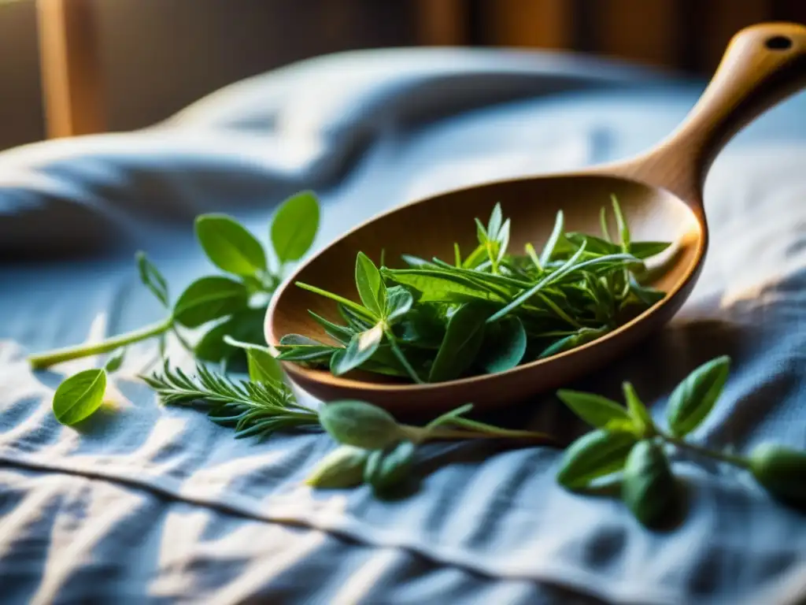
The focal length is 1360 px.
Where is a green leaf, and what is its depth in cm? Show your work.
Pixel: (440, 286)
Endpoints: (382, 272), (500, 298)
Apparent size = sqrt((500 - 382)^2 + (298 - 272)^2) = 121 px
Actual size ≈ 2.7 cm
Distance from the camera = focal length * actual size / apparent size = 1360 * 2.7 / 121 = 30.3 cm
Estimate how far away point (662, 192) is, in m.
0.362
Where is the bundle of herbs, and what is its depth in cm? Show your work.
Pixel: (482, 306)
Endpoints: (279, 350), (667, 247)
Apparent size = sqrt((667 - 279)^2 + (350 - 247)^2) = 401 px
Actual size ≈ 9.1 cm
Distance from the camera = focal length * actual size / apparent size = 1360 * 9.1 / 401 = 30.9 cm
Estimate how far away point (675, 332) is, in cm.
34.2
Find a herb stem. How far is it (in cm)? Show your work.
Pixel: (99, 346)
Endpoints: (31, 364), (171, 325)
Apparent size = sqrt((171 - 31)^2 + (364 - 325)^2) = 145 px
Actual size ≈ 3.9 cm
Distance from the camera = focal length * actual size / apparent size = 1360 * 3.9 / 145 = 36.6 cm
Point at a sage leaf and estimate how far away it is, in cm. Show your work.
Pixel: (648, 484)
Endpoints: (643, 439), (653, 527)
Apparent size = sqrt((653 - 643)^2 + (527 - 439)^2) = 89 px
Actual size ≈ 1.7 cm
Distance from the camera = focal length * actual size / apparent size = 1360 * 1.7 / 89 = 26.0 cm
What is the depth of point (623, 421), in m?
0.278
